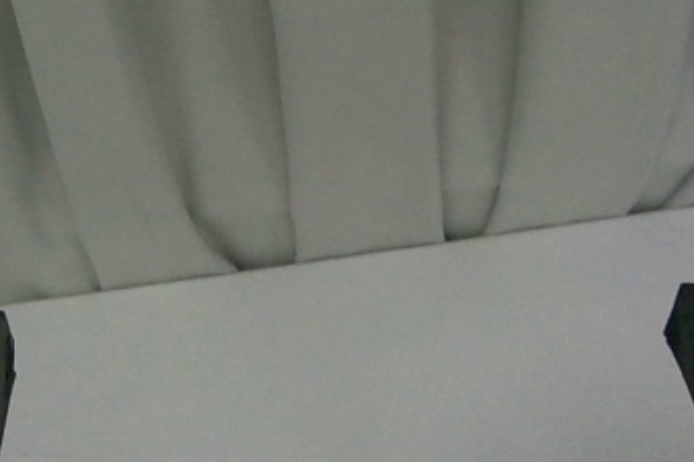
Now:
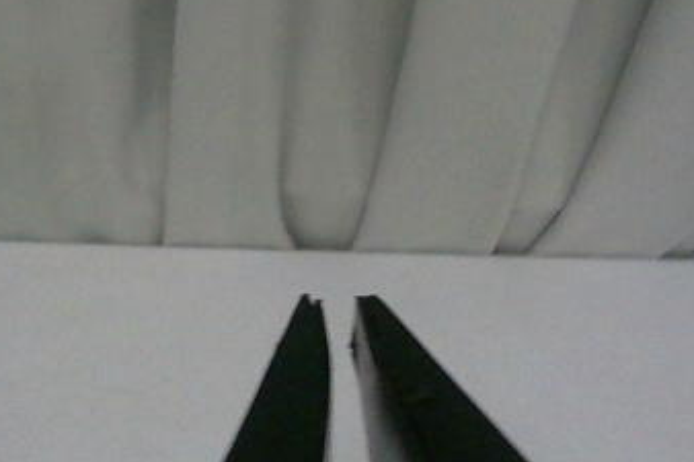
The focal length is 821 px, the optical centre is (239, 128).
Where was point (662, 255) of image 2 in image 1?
[629, 211]
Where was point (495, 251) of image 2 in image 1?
[448, 238]
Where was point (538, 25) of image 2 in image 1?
[404, 1]
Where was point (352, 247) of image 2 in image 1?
[296, 259]
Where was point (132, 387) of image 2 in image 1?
[66, 446]
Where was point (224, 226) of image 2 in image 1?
[154, 262]
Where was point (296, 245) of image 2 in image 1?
[238, 267]
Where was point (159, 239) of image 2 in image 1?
[95, 285]
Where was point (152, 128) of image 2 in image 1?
[50, 177]
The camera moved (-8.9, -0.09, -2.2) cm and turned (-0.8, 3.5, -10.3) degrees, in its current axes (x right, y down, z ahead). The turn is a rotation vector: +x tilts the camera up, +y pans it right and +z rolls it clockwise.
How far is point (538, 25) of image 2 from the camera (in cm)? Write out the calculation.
Same point in image 1: (404, 1)
Lens distortion: small
Without the rotation = (404, 1) rotated by (0.8, -3.5, 10.3) degrees = (374, 18)
Disparity in x = 374 − 538 = -164 px
Pixels from centre = 374 − 239 = 135 px
Depth = (focal length × move right − pixels from centre × move ahead) / disparity = (821 × (-8.9) − 135 × (-2.2)) / (-164) = (-7306.9 − (-297)) / (-164) = -7009.9 / (-164) = 42.7 cm
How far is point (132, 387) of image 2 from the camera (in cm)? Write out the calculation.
Same point in image 1: (66, 446)
Lens distortion: small
Without the rotation = (66, 446) rotated by (0.8, -3.5, 10.3) degrees = (-40, 397)
Disparity in x = -40 − 132 = -172 px
Pixels from centre = -40 − 239 = -279 px
Depth = (focal length × move right − pixels from centre × move ahead) / disparity = (821 × (-8.9) − (-279) × (-2.2)) / (-172) = (-7306.9 − 613.8) / (-172) = -7920.7 / (-172) = 46.1 cm
